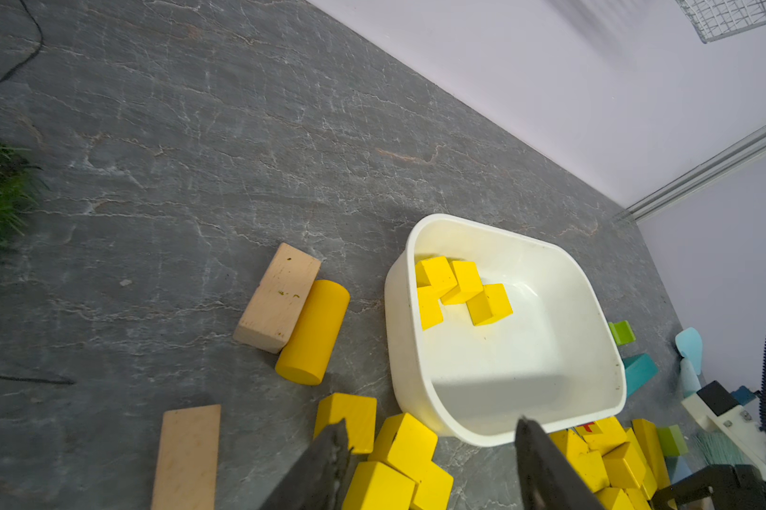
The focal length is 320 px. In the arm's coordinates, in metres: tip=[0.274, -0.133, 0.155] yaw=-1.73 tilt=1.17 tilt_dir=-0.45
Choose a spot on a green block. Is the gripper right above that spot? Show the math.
Green block: pixel (674, 446)
Where the gripper would land: (290, 469)
Error right in the image ≈ 0.437 m
Error up in the image ≈ 0.034 m
Image right, in the arm's axes = (cos(yaw), sin(yaw)) = (cos(-1.73), sin(-1.73)) = (-0.159, -0.987)
Image up, in the arm's axes = (-sin(yaw), cos(yaw)) = (0.987, -0.159)
Move = error right · image right + error up · image up = 0.437 · (-0.159, -0.987) + 0.034 · (0.987, -0.159) = (-0.036, -0.437) m
New position = tip + move = (0.274, -0.133) + (-0.036, -0.437) = (0.238, -0.570) m
Length of the move = √((-0.036)² + (-0.437)²) = 0.438 m
Lined up (within 0.02 m)? 0.438 ≥ 0.02, so no
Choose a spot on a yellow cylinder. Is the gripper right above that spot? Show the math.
Yellow cylinder: pixel (302, 364)
Where the gripper would land: (290, 469)
Error right in the image ≈ -0.013 m, after correcting for the viewing angle (in raw pixels, the point is right of the landing spot)
Error up in the image ≈ 0.049 m
Image right, in the arm's axes = (cos(yaw), sin(yaw)) = (cos(-1.73), sin(-1.73)) = (-0.159, -0.987)
Image up, in the arm's axes = (-sin(yaw), cos(yaw)) = (0.987, -0.159)
Move = error right · image right + error up · image up = -0.013 · (-0.159, -0.987) + 0.049 · (0.987, -0.159) = (0.050, 0.005) m
New position = tip + move = (0.274, -0.133) + (0.050, 0.005) = (0.324, -0.128) m
Length of the move = √(0.050² + 0.005²) = 0.050 m
Lined up (within 0.02 m)? 0.050 ≥ 0.02, so no
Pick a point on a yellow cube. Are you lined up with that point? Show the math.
Yellow cube: pixel (381, 490)
Where the gripper would land: (290, 469)
Error right in the image ≈ 0.045 m
Error up in the image ≈ -0.010 m
Image right, in the arm's axes = (cos(yaw), sin(yaw)) = (cos(-1.73), sin(-1.73)) = (-0.159, -0.987)
Image up, in the arm's axes = (-sin(yaw), cos(yaw)) = (0.987, -0.159)
Move = error right · image right + error up · image up = 0.045 · (-0.159, -0.987) + (-0.010) · (0.987, -0.159) = (-0.017, -0.043) m
New position = tip + move = (0.274, -0.133) + (-0.017, -0.043) = (0.257, -0.176) m
Length of the move = √((-0.017)² + (-0.043)²) = 0.046 m
Lined up (within 0.02 m)? 0.046 ≥ 0.02, so no
